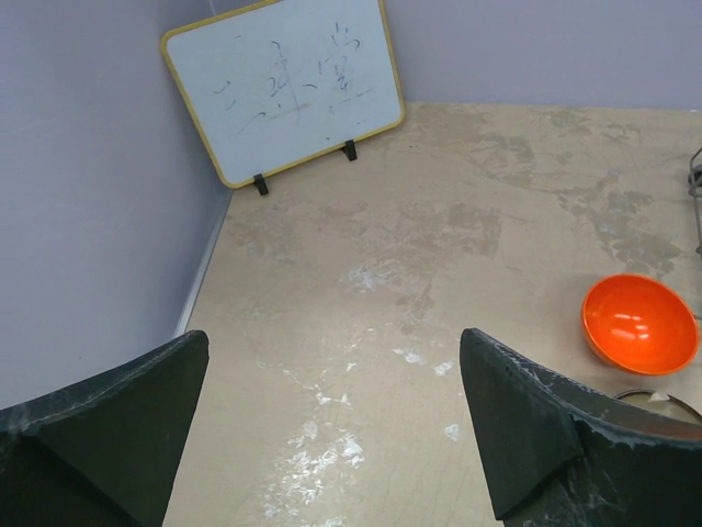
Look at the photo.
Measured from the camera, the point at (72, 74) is 40 centimeters away.
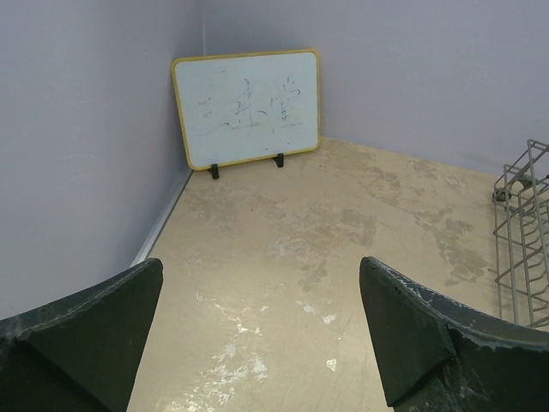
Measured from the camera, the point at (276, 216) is 66 centimeters away.
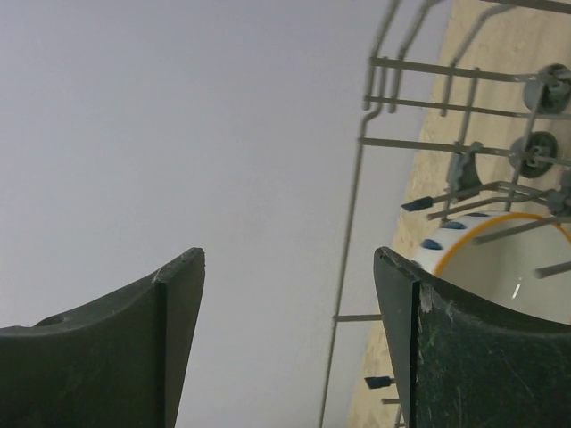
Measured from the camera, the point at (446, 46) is 43 centimeters away.
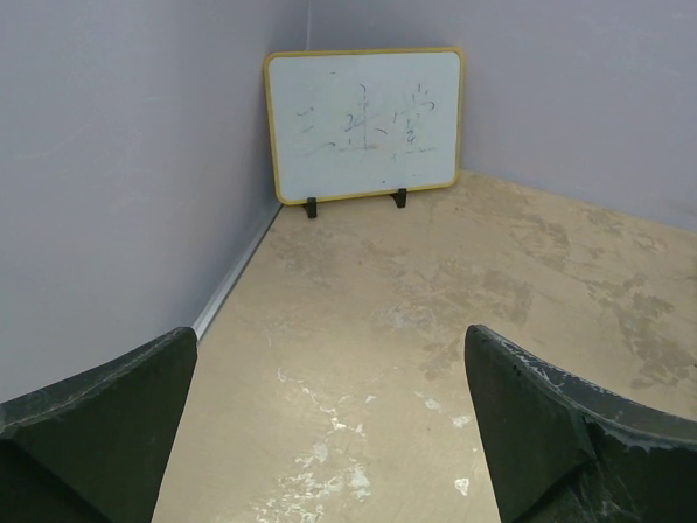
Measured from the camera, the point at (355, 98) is 66 centimeters away.
